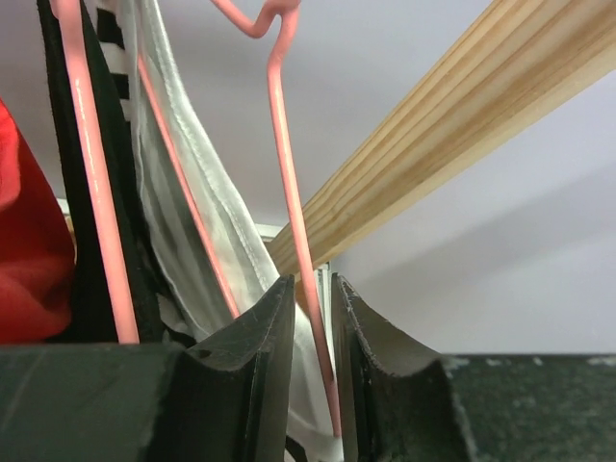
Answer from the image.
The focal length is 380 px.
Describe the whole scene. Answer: Pink hangers and clothes in red, black and light grey hang on the left side of the view. A pale, ridged wooden piece runs diagonally toward the upper right in front of a plain, light grey background. At the bottom, the two dark fingers of a gripper are on either side of part of a pink hanger.
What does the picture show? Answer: A dark two-fingered gripper reaches toward a pink hanger among hanging clothes, with a pale wooden piece running diagonally behind.
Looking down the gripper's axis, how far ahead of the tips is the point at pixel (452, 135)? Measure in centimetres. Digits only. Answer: 6.3
